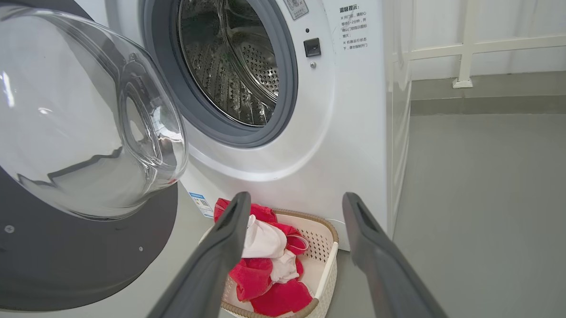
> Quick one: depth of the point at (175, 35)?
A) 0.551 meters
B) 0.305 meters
A
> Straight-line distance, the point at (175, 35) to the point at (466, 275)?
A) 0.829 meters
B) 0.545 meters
A
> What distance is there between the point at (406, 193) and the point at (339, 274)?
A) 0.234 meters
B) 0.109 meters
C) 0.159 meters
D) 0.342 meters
D
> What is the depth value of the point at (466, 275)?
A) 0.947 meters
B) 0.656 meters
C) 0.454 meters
C
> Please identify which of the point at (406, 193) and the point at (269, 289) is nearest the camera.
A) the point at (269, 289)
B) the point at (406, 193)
A
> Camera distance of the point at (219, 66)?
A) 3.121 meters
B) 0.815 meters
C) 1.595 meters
B
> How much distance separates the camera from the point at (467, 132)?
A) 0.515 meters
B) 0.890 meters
B
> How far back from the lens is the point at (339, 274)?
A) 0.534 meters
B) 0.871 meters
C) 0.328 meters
A
